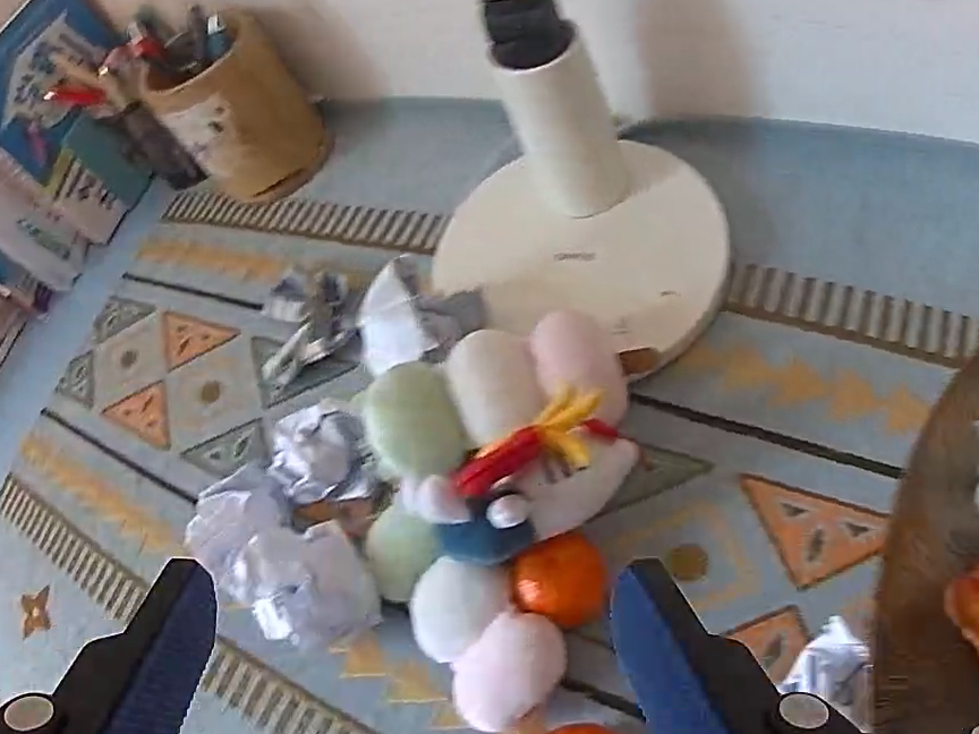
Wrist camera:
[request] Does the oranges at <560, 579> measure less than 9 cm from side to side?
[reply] Yes
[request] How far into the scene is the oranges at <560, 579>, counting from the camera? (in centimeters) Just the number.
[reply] 26.1
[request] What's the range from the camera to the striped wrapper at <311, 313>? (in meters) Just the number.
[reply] 0.413
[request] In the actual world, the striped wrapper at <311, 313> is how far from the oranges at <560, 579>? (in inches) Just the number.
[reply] 8.9
